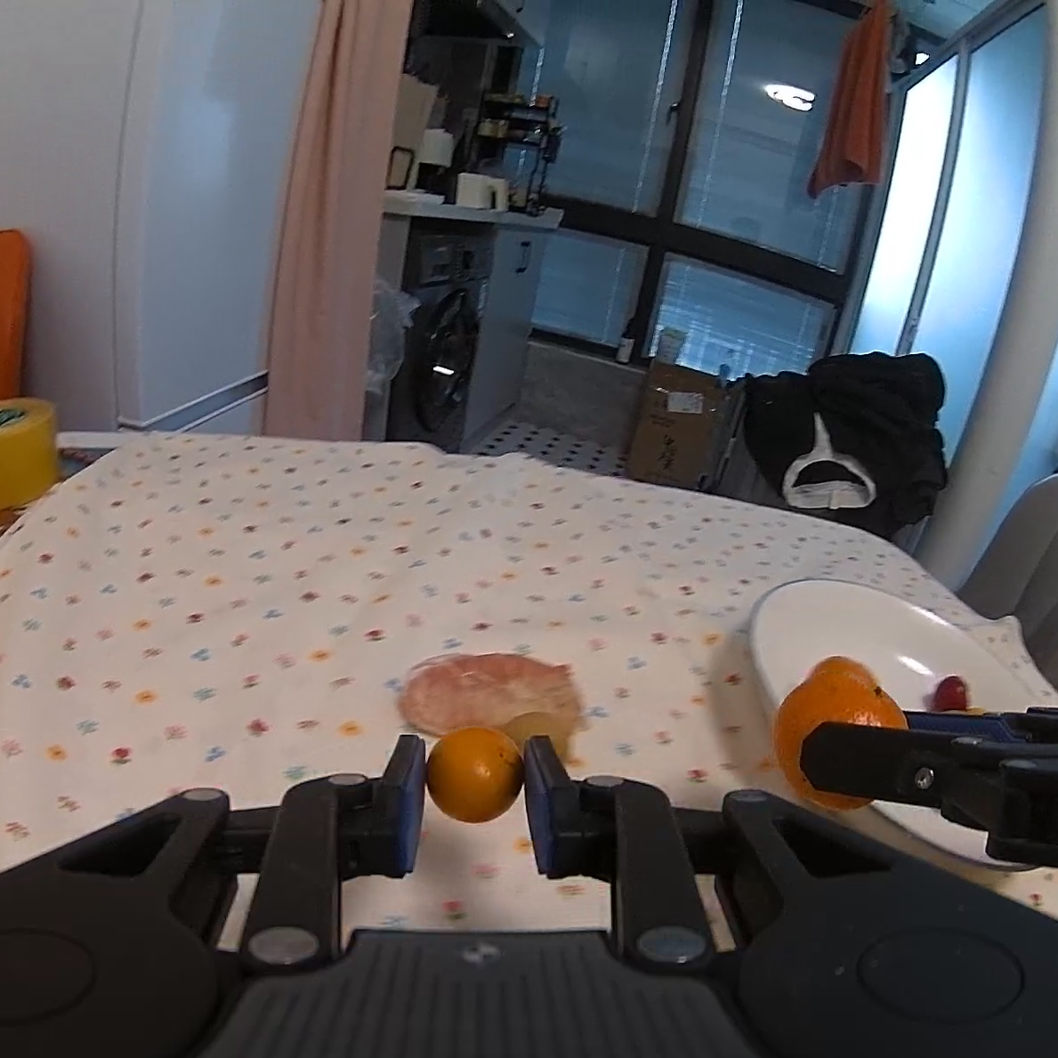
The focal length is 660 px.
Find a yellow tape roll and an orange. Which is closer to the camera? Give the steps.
Yellow tape roll: pixel (3, 443), depth: about 32.7 cm
Orange: pixel (472, 769), depth: about 13.8 cm
Compare the depths: 13.8 < 32.7
Answer: orange
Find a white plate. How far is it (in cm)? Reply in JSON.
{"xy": [808, 620], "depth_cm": 32.5}
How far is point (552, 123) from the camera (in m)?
2.173
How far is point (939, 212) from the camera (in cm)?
130.9
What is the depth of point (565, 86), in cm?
220.0
